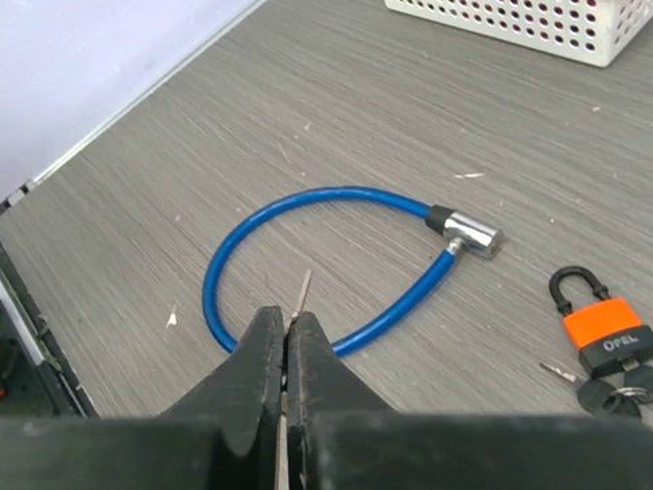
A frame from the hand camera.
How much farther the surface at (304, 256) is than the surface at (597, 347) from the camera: 5.6 inches.
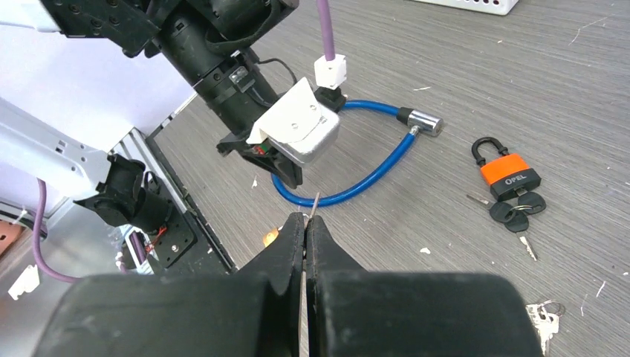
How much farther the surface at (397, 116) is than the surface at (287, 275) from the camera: 14.6 inches.
